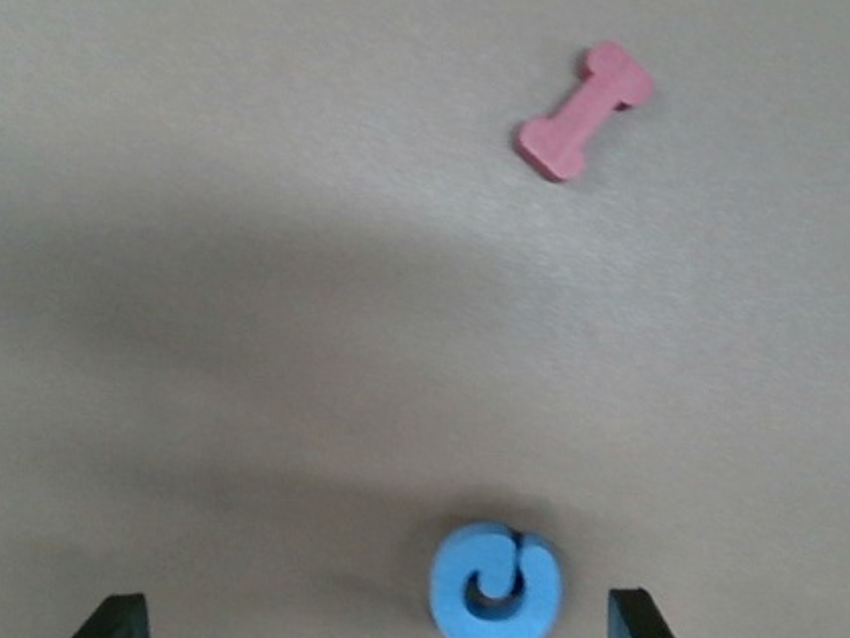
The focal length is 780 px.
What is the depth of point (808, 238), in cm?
19.3
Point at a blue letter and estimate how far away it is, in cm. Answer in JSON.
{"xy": [496, 590], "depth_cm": 18.9}
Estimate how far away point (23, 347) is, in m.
0.185
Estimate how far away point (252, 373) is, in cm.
18.8
